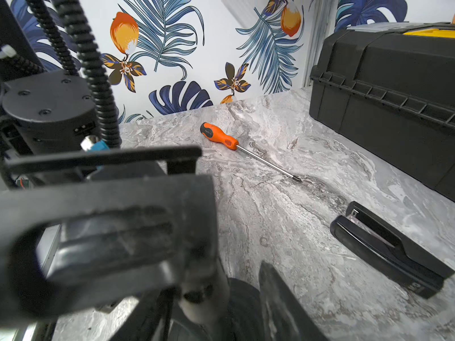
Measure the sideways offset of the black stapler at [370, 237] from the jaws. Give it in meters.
I'd say 0.17 meters right.
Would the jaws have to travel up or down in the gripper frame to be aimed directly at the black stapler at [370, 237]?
It's down.
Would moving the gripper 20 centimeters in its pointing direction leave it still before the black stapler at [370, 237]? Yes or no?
No
